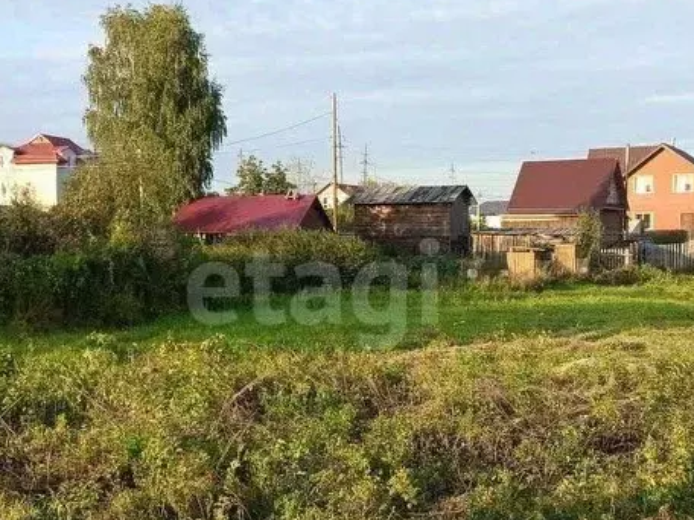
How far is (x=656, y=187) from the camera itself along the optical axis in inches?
2110

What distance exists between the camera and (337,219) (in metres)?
36.1

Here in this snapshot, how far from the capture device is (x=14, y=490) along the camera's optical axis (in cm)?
593

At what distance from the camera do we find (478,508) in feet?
17.6

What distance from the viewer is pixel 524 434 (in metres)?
6.92

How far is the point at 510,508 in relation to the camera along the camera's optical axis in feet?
17.7

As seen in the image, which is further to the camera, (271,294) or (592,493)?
(271,294)

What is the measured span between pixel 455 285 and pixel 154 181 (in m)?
14.1

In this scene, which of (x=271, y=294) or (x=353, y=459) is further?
(x=271, y=294)

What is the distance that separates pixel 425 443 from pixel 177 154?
30.6 metres

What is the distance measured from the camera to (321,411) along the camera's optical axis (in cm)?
774

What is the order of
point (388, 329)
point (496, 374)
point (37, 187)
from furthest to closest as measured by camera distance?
point (37, 187) → point (388, 329) → point (496, 374)

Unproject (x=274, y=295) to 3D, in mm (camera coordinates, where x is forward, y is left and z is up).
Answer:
(21302, 1611, -799)

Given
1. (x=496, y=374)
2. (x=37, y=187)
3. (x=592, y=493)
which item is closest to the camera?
(x=592, y=493)

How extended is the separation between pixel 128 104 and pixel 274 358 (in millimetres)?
28427

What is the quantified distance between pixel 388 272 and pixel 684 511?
18.9 m

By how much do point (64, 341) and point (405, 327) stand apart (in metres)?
5.21

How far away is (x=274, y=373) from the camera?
8710 millimetres

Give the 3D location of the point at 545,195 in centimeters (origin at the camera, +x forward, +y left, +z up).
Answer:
(4538, -926, 300)

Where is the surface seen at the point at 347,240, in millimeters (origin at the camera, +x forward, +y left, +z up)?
(25063, -13, 489)

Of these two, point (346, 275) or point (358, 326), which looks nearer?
point (358, 326)

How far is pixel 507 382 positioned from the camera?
8.38 m

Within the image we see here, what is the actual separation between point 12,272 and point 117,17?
78.1 ft
